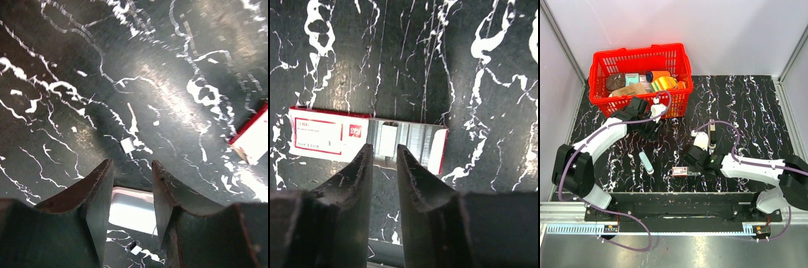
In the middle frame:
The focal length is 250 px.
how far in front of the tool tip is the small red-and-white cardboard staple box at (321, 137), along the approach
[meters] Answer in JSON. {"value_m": 0.037}
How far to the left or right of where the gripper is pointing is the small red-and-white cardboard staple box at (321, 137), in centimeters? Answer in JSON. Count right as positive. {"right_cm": -5.3}
